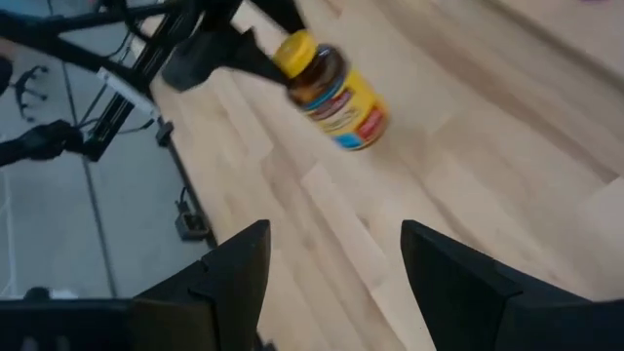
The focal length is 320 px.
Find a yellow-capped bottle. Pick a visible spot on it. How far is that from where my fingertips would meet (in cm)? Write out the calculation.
Where the fingertips would meet: at (339, 231), depth ≈ 10.9 cm
Yellow-capped bottle: at (332, 94), depth ≈ 30.4 cm
Forward = object depth - fingertip depth = 30.4 - 10.9 = 19.5 cm
Right of the fingertips ≈ 1.3 cm
Down from the fingertips ≈ -10.0 cm
Distance = √(forward² + right² + down²) = √(19.5² + 1.3² + (-10.0)²) = 22.0 cm
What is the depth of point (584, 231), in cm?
29.7
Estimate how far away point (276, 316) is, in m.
0.47
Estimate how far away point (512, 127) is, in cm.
34.1
